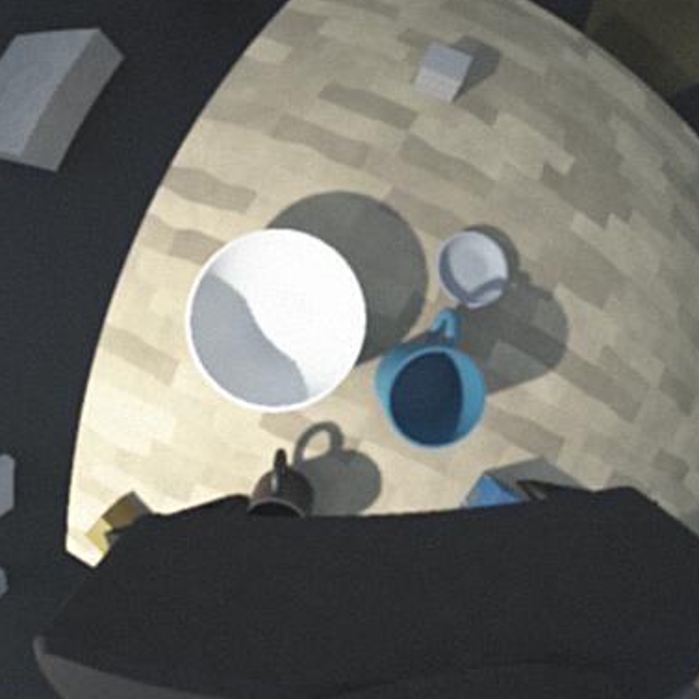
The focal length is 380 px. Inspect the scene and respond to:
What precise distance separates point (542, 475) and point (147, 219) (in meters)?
0.557

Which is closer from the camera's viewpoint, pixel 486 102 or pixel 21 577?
pixel 486 102

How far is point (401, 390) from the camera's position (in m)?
0.389

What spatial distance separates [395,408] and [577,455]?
25.2 cm

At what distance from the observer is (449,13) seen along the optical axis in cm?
35.6

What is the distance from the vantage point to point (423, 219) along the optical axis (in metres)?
0.379

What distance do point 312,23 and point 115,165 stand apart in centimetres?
104.1

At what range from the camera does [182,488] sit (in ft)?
1.295

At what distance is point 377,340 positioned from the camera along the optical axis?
0.388m

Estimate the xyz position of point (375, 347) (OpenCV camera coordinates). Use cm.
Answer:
(2.7, -0.2, 38.9)

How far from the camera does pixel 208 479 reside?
1.295ft

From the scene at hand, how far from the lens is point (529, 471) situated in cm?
40.5

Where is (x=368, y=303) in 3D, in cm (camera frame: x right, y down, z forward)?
(1.9, -4.8, 38.5)

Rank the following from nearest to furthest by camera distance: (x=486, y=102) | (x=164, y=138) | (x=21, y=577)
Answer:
(x=486, y=102) → (x=164, y=138) → (x=21, y=577)

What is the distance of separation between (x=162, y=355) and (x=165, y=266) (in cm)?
9.8

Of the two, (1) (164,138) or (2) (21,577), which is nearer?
(1) (164,138)

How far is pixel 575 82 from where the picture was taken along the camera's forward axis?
14.44 inches
